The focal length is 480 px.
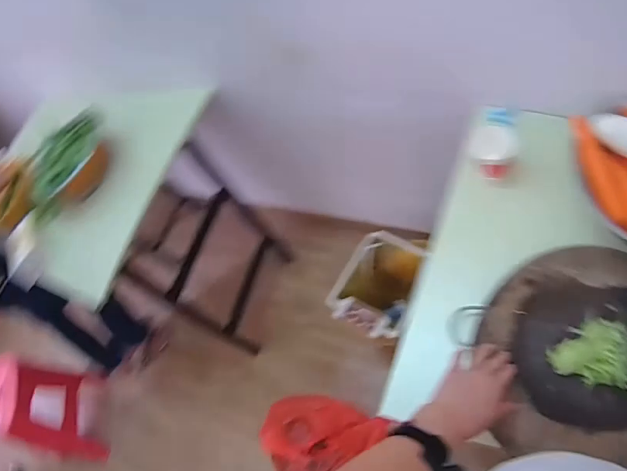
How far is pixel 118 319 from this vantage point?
153.6cm

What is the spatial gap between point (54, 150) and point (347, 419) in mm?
1042

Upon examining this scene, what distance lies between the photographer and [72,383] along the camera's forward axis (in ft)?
4.954

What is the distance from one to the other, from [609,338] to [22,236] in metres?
1.239

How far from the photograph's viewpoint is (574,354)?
1.752 feet

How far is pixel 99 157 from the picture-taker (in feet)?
3.604

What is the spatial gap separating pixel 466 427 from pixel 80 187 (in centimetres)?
103.3

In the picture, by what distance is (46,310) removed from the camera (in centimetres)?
130.5

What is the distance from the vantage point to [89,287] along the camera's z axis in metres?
1.388

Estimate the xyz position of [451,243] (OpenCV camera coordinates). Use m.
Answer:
(0.220, 0.013, 0.736)

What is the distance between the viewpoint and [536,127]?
0.803 metres

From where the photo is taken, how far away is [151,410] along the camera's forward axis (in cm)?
145.8

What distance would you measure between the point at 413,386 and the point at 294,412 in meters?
0.671

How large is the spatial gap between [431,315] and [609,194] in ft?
1.061

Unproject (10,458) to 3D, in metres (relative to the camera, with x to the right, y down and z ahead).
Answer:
(-1.263, 0.815, 1.449)

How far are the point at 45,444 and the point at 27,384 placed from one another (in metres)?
0.239

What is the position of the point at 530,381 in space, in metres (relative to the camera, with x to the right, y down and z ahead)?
(0.281, 0.193, 0.556)

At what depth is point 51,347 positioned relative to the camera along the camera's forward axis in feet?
4.621
